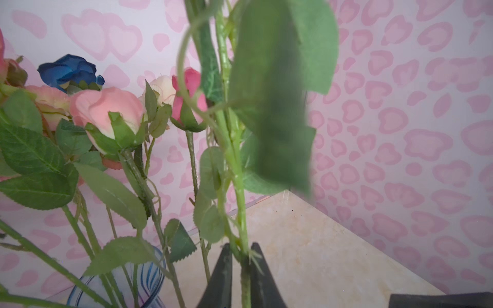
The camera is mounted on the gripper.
[INFO] the pink rose at 52,99 left-right relation to gripper: left
[INFO] TCP to the pink rose at 52,99 along tool axis: 6.2 inches
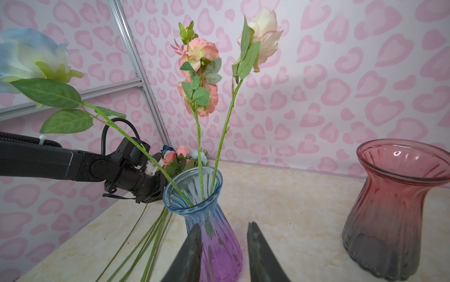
[INFO] the vase at 406,166 left-right relation to gripper: right
[INFO] TCP to the vase at 406,166 along tool axis: 5.2 inches
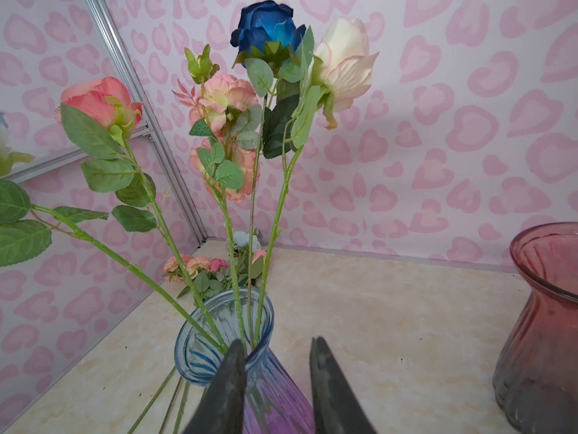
[INFO] the red vase left-right relation to gripper: right
[INFO] TCP to the red vase along tool axis: 3.1 inches
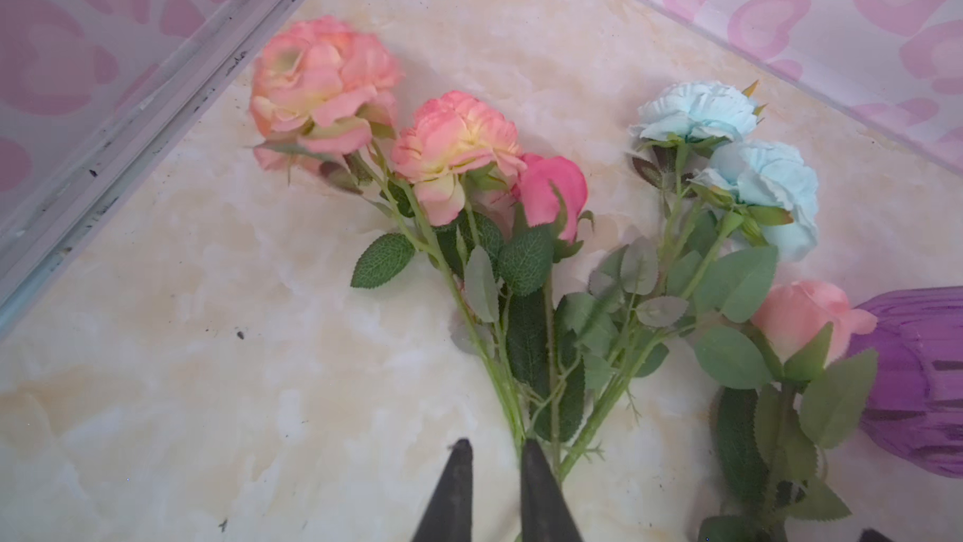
[INFO] the pink rose at 801,306 left-right relation to gripper: right
[INFO] TCP to the pink rose at 801,306 along tool axis: 4.3 inches
